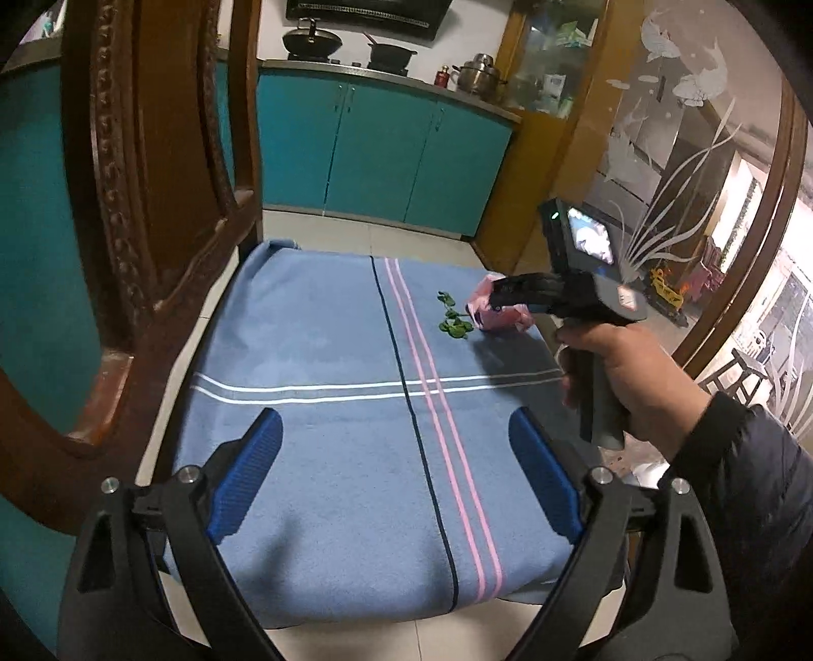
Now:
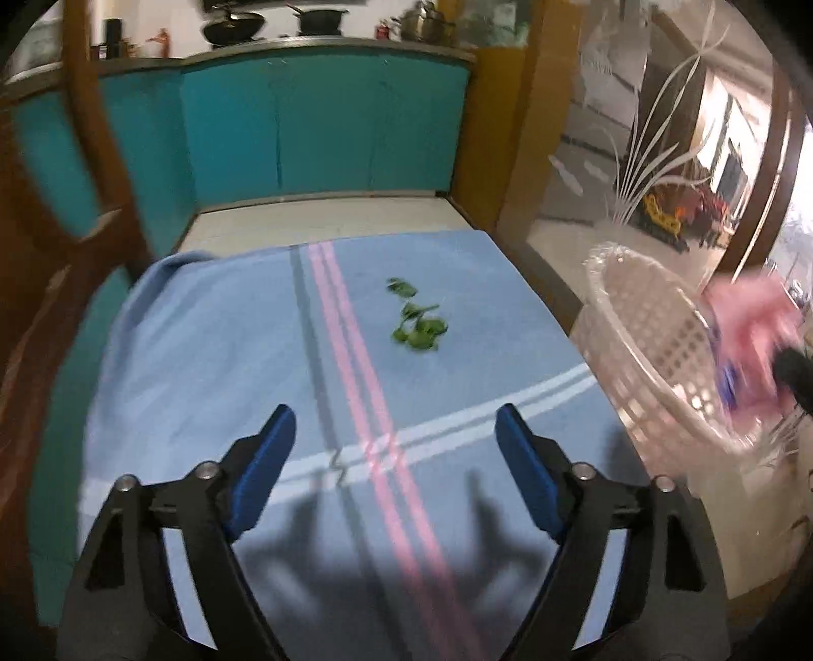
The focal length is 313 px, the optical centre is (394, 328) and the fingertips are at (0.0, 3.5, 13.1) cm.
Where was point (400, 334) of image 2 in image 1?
[444, 326]
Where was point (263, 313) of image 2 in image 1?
[350, 295]
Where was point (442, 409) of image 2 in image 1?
[468, 370]
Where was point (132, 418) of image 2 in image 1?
[250, 340]
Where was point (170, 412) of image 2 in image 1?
[280, 342]
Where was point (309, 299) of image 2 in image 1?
[383, 293]
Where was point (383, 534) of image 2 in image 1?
[431, 423]
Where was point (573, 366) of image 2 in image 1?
[556, 367]
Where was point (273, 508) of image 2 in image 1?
[360, 401]
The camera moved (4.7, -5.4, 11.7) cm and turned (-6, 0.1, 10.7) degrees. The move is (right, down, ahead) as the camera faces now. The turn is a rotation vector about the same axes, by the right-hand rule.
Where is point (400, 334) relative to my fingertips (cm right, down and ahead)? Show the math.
Match in image 1: (444, 326)
Lens distortion: small
Without the rotation = (444, 326) rotated by (6, -0.1, -10.7) degrees = (440, 284)
Shift in y = 284 - 334 = -50 px
Pixels from centre = 284 - 328 = -44 px
Depth = (focal length * move down - pixels from centre * move ahead) / shift = (313 * (-5.4) - (-44) * 11.7) / (-50) = (-1690.2 - (-514.8)) / (-50) = -1175.4 / (-50) = 23.5 cm
Right of the camera = (x - centre x) * depth / focal length = (400 - 394) * 23.5 / 313 = 0.5 cm
Down from the camera = (y - centre y) * depth / focal length = (334 - 328) * 23.5 / 313 = 0.5 cm
Offset = (right, down, depth) - fingertips = (0.5, 0.5, 23.5) - (0.0, 3.5, 13.1) = (0.5, -3.0, 10.4) cm
Between the fingers? no
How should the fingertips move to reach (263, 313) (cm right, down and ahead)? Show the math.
Match in image 1: (350, 295)
Lens distortion: too large to triangulate
Estimated depth: about 24.1 cm
Right of the camera: about -10.7 cm
Down from the camera: about -1.2 cm
Offset = (right, down, depth) - fingertips = (-10.7, -1.2, 24.1) - (0.0, 3.5, 13.1) = (-10.7, -4.7, 11.0) cm
Between the fingers? no
